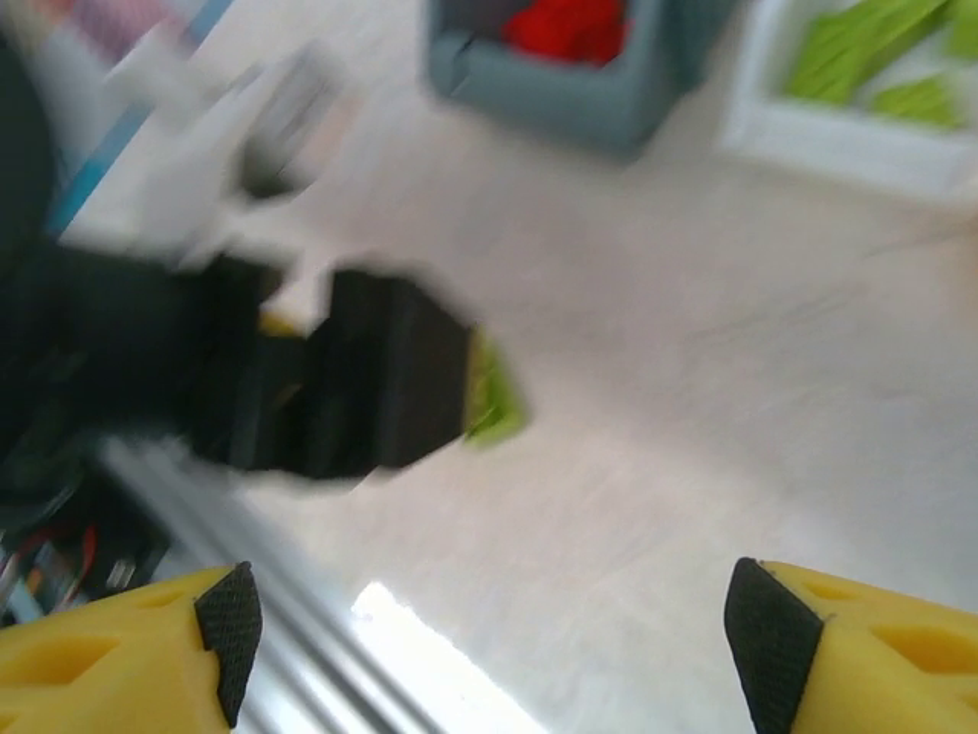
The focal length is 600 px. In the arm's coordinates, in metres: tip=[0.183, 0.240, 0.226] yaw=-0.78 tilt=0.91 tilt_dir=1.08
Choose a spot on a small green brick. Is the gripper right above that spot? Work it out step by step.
Small green brick: pixel (925, 100)
Spot straight below the gripper: (648, 611)
Gap right in the picture ≈ 0.159 m
Gap up in the picture ≈ 0.226 m
Picture right, in the arm's axes = (cos(yaw), sin(yaw)) = (cos(-0.78), sin(-0.78)) = (0.711, -0.703)
Picture up, in the arm's axes = (-sin(yaw), cos(yaw)) = (0.703, 0.711)
Move = gap right × picture right + gap up × picture up = 0.159 × (0.711, -0.703) + 0.226 × (0.703, 0.711) = (0.272, 0.049) m
Target = tip + move = (0.183, 0.240) + (0.272, 0.049) = (0.455, 0.289) m
Length of the move = √(0.272² + 0.049²) = 0.276 m
Lined up (within 0.02 m)? 0.276 ≥ 0.02, so no
